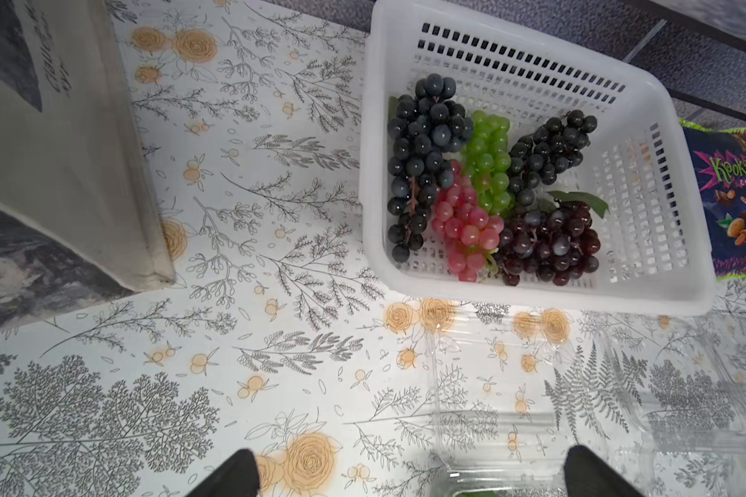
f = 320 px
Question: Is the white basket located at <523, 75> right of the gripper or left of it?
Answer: right

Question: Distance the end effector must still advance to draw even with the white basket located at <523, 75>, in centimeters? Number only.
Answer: 34.4

